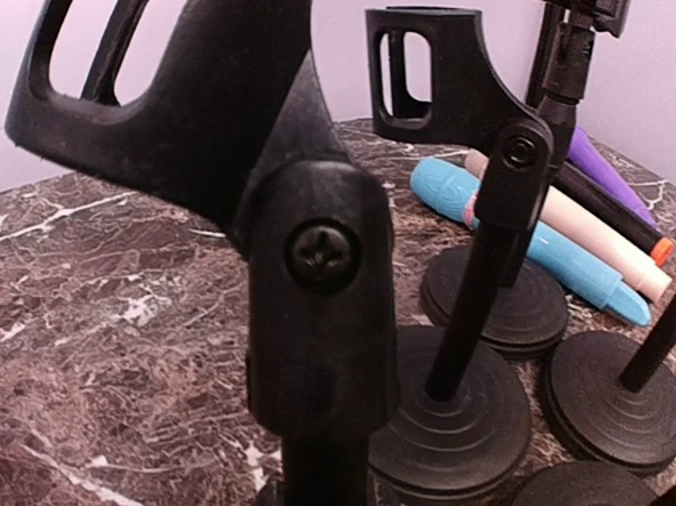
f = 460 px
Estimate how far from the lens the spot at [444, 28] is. 4.8 inches
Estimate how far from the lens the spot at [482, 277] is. 6.7 inches
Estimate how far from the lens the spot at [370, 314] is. 2.5 inches
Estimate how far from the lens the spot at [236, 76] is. 2.3 inches
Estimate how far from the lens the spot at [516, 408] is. 8.7 inches
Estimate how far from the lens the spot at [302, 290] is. 2.5 inches
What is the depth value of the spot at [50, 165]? 17.1 inches
